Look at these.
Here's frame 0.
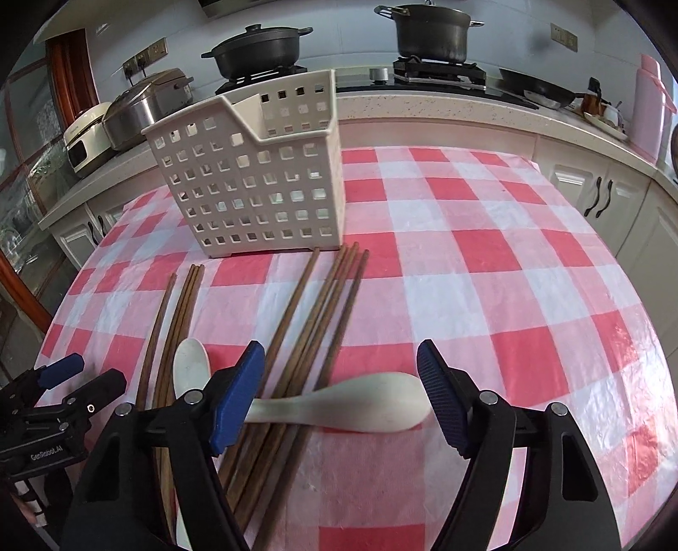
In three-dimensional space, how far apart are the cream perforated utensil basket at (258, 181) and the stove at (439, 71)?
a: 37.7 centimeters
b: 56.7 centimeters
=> b
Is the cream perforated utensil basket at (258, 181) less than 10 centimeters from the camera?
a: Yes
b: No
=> b
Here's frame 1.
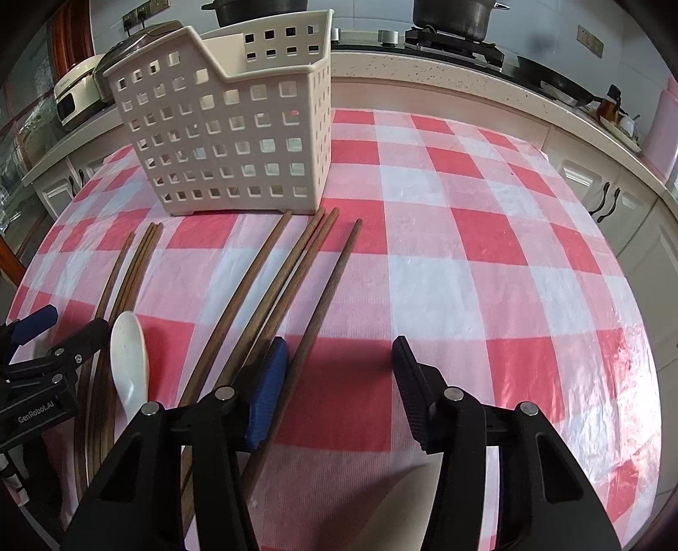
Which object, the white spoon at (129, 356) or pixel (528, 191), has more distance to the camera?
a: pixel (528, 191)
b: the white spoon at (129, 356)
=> a
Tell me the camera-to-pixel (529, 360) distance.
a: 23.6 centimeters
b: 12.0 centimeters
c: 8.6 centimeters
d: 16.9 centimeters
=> b
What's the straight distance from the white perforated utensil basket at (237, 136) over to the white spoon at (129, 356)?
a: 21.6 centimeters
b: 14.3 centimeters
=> b
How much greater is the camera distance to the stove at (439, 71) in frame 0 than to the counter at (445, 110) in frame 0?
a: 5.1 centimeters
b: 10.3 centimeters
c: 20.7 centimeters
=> b
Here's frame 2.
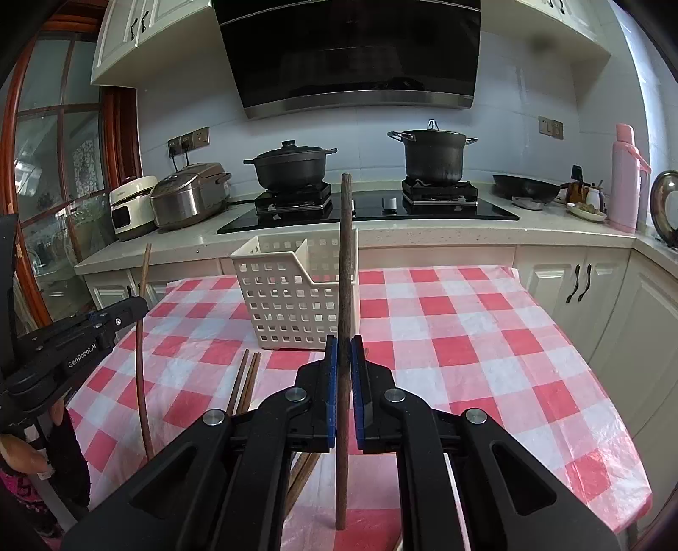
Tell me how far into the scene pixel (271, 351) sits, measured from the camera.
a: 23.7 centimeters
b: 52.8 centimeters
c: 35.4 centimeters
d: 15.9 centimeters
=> c
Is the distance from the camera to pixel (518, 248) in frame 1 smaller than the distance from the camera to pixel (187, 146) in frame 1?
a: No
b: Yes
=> a
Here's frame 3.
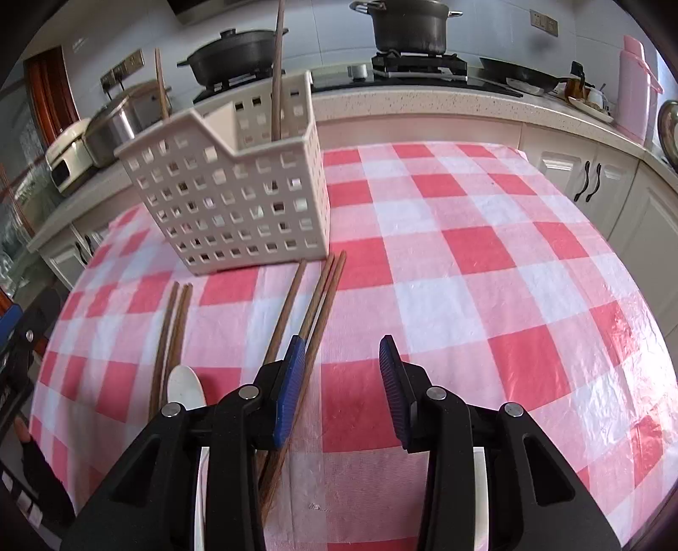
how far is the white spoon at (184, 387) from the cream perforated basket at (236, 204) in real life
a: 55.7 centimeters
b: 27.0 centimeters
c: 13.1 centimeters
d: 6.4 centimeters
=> c
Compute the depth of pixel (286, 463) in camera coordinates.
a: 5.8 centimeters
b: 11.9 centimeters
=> b
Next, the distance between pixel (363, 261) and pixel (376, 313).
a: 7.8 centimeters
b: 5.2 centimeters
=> b
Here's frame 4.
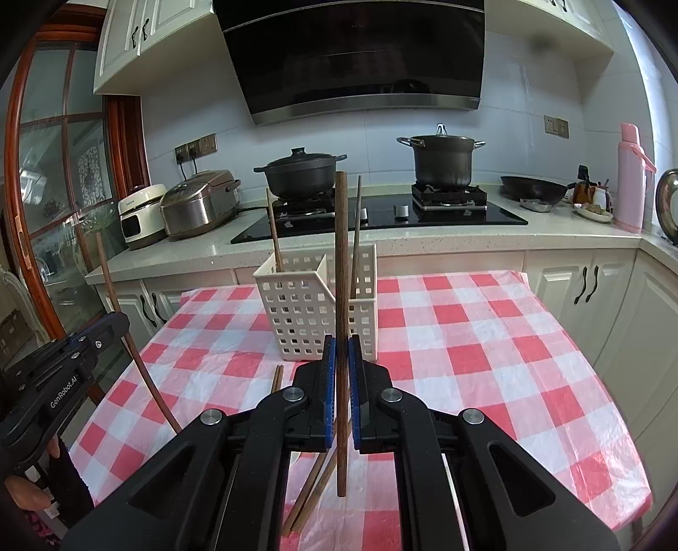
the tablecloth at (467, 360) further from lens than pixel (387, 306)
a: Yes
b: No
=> b
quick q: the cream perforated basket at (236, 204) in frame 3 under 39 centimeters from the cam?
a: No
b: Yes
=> b
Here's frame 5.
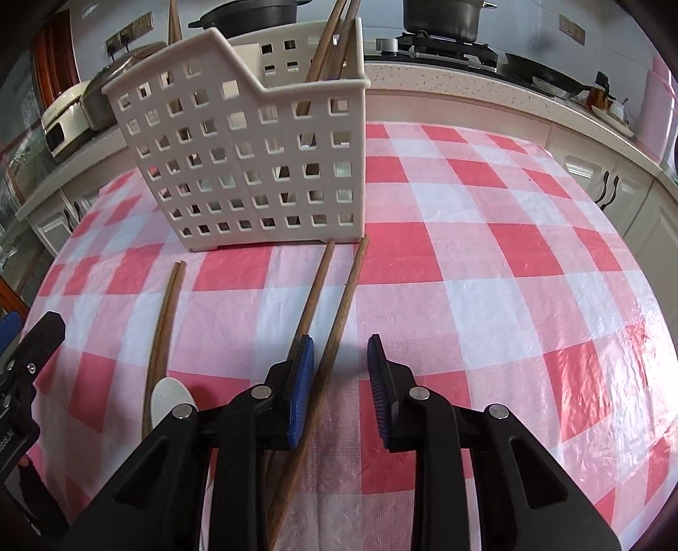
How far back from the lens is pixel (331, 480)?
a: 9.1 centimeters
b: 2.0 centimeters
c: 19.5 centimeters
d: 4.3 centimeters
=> a
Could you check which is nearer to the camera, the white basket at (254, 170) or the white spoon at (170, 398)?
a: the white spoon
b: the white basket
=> a
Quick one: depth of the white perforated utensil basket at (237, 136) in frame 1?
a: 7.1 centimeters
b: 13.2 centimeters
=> b
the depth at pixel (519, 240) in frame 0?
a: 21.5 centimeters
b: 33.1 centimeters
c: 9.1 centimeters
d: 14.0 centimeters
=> a
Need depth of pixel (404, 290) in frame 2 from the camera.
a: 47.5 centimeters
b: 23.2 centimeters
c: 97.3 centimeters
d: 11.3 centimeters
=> a
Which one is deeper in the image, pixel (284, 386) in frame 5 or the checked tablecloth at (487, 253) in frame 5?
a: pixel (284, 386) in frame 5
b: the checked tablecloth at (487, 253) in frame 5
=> b
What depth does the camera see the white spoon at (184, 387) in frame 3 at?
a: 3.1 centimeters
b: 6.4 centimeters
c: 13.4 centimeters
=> c
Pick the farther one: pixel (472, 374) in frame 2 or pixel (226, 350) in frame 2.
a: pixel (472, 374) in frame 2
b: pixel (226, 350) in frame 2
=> b
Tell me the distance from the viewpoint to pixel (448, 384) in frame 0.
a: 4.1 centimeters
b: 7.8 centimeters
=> b
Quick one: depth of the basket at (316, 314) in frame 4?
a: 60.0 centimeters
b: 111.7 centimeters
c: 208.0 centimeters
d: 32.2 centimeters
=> d
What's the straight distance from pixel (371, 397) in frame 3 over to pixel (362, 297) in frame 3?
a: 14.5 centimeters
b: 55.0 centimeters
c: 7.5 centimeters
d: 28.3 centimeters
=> c
